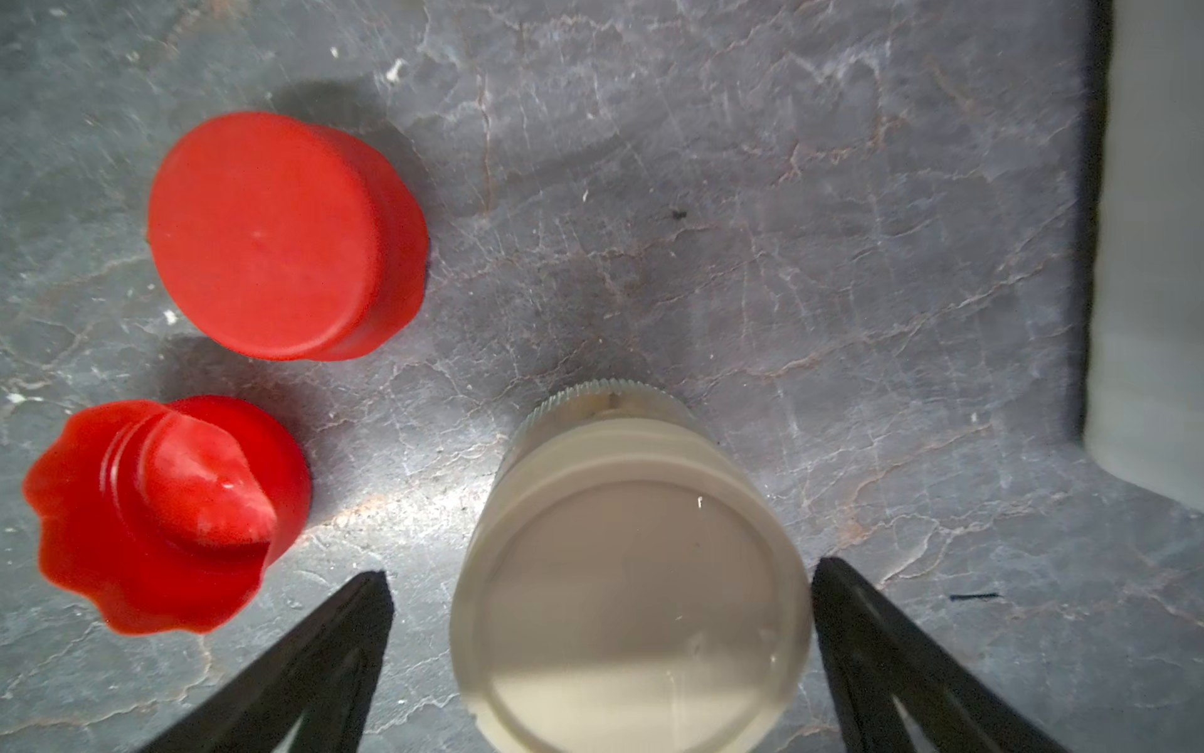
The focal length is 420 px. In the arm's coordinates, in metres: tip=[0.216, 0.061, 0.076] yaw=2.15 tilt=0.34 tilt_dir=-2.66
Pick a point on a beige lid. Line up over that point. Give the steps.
Beige lid: pixel (633, 605)
Going straight down, the gripper lands at: (595, 605)
Error right in the image ≈ 0.007 m
Error up in the image ≈ 0.006 m
Image right, in the arm's axes = (cos(yaw), sin(yaw)) = (cos(2.15), sin(2.15)) = (-0.547, 0.837)
Image up, in the arm's axes = (-sin(yaw), cos(yaw)) = (-0.837, -0.547)
Move = error right × image right + error up × image up = 0.007 × (-0.547, 0.837) + 0.006 × (-0.837, -0.547) = (-0.009, 0.003) m
Goal = tip + move = (0.216, 0.061) + (-0.009, 0.003) = (0.207, 0.064) m
Length of the move = √((-0.009)² + 0.003²) = 0.009 m
Lined up to begin with (within 0.02 m)? 0.009 < 0.02, so yes
